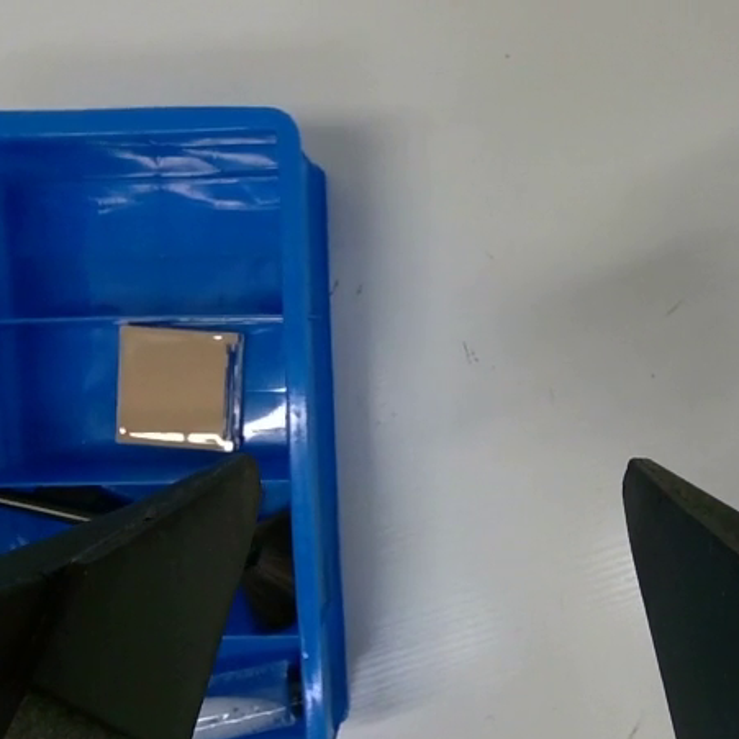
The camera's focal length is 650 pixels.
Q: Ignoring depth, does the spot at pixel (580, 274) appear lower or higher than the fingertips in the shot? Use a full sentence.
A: The spot at pixel (580, 274) is higher in the shot.
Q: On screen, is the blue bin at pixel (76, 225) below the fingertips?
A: No.
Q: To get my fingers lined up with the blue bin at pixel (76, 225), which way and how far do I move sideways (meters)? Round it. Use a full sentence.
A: The horizontal offset in the image from the tool tip to the blue bin at pixel (76, 225) is 0.22 meters to the left.
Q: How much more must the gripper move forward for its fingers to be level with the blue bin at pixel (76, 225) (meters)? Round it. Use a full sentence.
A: Projected onto the approach axis, the distance from the fingertips to the blue bin at pixel (76, 225) comes to 0.22 meters.
